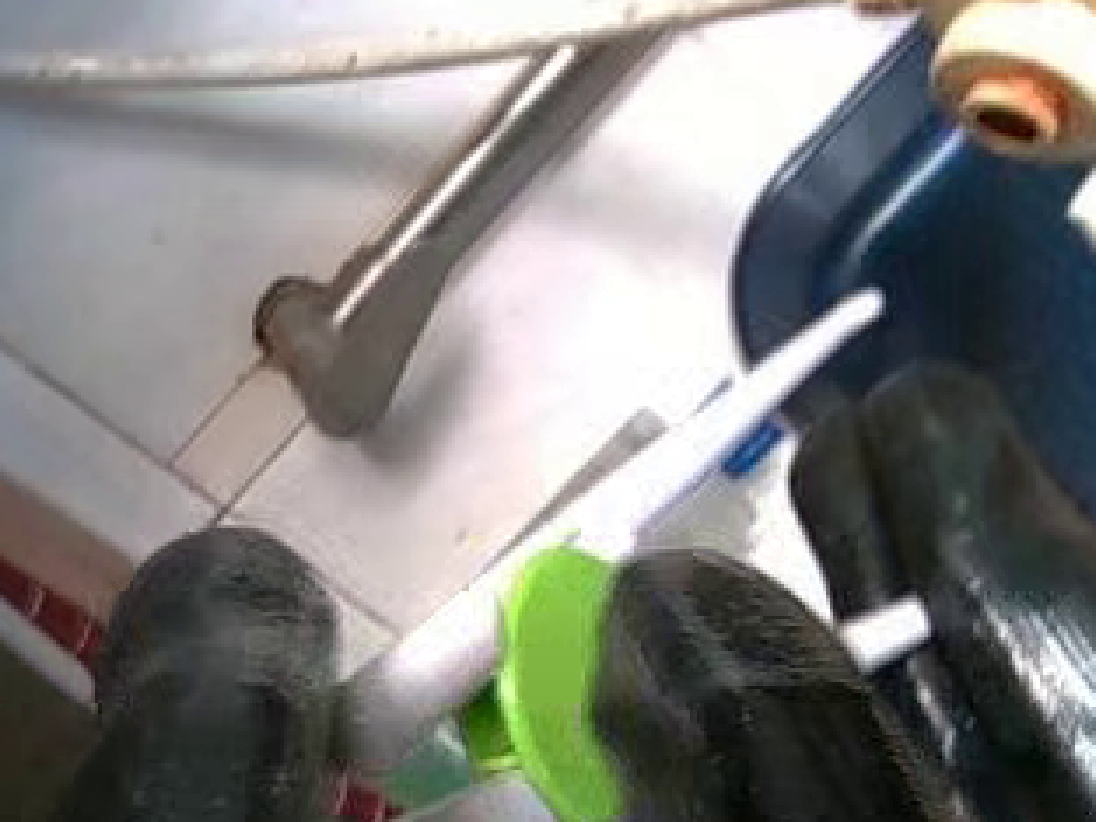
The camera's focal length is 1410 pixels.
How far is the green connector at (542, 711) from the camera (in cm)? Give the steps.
Physical span ≈ 2.1 cm
Endpoints: (541, 551), (544, 803)
Apparent span = √((544 - 541)² + (803 - 551)²) = 252 px
Distance from the camera = focal length · physical span / apparent span = 1410 · 2.1 / 252 = 11.8 cm
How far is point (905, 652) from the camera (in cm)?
18.5
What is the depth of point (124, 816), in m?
0.068
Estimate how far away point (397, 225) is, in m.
0.481
